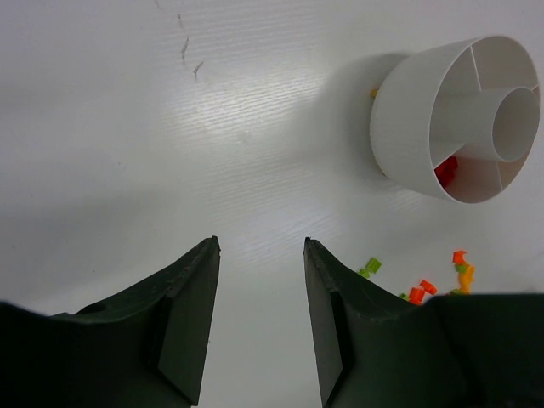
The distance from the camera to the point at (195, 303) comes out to 10.9 cm.
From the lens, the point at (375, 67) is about 34.3 cm away.
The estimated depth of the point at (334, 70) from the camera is 32.4 cm.
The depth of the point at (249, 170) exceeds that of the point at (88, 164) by 5.5 cm.
